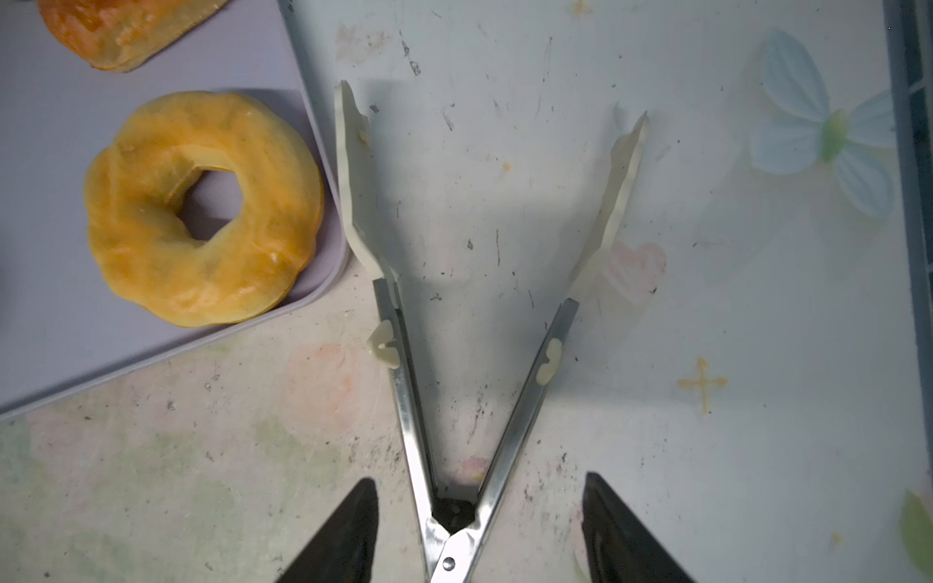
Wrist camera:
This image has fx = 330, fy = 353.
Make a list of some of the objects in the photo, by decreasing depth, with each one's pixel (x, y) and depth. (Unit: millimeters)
1. ring-shaped bread: [135, 189]; 149 mm
2. metal tongs: [454, 534]; 147 mm

